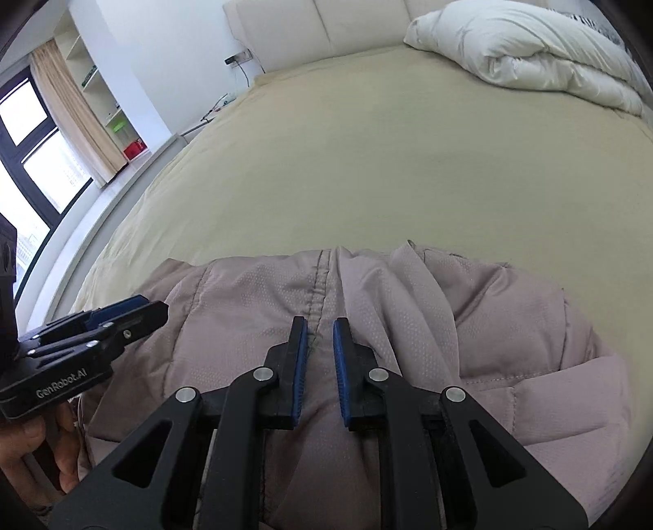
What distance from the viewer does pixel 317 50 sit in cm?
98.4

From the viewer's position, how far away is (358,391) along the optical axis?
0.07m

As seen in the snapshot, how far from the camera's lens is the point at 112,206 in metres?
1.15

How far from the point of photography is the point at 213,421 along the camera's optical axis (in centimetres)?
6.1

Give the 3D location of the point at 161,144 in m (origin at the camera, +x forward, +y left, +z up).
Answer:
(1.550, 1.296, 0.968)

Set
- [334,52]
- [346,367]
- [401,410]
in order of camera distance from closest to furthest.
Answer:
[401,410] → [346,367] → [334,52]

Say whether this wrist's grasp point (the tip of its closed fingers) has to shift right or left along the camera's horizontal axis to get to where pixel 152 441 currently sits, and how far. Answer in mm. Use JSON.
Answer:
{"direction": "left", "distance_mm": 49}

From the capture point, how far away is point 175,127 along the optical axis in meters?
1.55

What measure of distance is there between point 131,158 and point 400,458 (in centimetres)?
277.9

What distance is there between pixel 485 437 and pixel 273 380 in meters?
0.07

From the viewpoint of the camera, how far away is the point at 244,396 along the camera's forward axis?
0.217 feet

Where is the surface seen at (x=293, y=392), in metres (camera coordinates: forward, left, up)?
(0.073, 0.009, -0.041)

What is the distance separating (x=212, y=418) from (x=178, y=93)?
88.74 inches

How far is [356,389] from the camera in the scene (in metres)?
0.07

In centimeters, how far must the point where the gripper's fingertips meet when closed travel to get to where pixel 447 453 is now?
8.9

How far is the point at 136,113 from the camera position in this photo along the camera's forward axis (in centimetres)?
127.2

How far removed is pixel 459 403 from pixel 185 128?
7.492 feet

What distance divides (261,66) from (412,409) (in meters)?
1.66

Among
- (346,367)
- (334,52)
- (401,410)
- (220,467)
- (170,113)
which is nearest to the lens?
(220,467)

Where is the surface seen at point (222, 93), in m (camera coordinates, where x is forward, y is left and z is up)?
(1.431, 0.735, 1.267)

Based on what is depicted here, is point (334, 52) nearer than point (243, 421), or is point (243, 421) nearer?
point (243, 421)

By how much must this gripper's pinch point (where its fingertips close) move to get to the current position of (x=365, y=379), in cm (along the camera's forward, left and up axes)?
(-5.3, -1.3, -0.1)

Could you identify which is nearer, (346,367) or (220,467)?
(220,467)

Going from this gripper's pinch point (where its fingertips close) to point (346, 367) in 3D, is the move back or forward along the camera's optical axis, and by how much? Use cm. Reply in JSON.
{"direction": "back", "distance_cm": 4.5}

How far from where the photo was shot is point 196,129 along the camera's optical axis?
149.4cm

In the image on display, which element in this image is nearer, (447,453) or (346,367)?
(447,453)

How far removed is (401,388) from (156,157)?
2.03 metres
